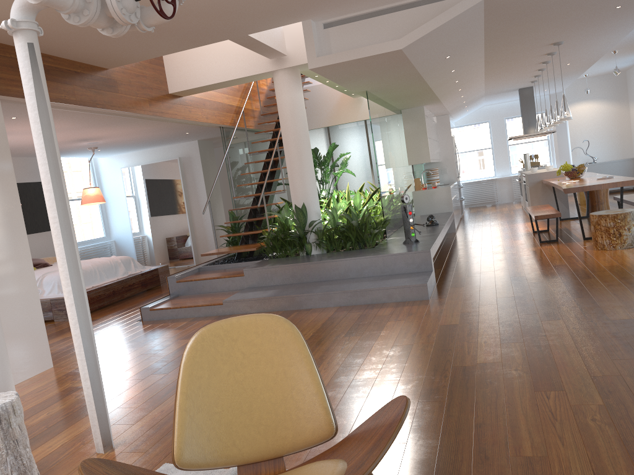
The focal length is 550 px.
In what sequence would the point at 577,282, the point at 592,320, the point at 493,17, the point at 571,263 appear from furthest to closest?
the point at 571,263 → the point at 493,17 → the point at 577,282 → the point at 592,320

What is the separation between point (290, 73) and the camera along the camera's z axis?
6407 mm

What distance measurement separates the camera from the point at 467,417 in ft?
8.50

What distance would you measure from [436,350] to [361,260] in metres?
2.25

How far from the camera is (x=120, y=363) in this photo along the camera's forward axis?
14.5 ft

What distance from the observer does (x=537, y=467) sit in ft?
6.89

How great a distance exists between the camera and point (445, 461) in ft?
7.35

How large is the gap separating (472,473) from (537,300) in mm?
2650

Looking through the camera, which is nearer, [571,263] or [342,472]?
[342,472]

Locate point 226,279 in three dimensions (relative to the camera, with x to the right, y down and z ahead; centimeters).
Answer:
(-103, 48, 627)

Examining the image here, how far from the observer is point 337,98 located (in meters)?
10.6

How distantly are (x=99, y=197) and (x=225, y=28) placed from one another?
413cm

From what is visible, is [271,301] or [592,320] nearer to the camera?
[592,320]

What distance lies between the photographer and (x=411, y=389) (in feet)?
9.93

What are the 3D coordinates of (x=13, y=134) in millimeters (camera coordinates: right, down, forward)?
(-3746, -1274, 6786)

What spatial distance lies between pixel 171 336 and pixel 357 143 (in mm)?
6580

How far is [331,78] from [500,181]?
378 inches

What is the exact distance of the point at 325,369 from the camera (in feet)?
11.7

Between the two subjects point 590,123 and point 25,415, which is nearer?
point 25,415

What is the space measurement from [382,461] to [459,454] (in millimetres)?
319

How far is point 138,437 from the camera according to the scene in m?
2.93

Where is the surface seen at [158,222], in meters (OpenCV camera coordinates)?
(-3.09, -0.28, 10.72)

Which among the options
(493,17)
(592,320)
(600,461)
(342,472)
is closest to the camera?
(342,472)
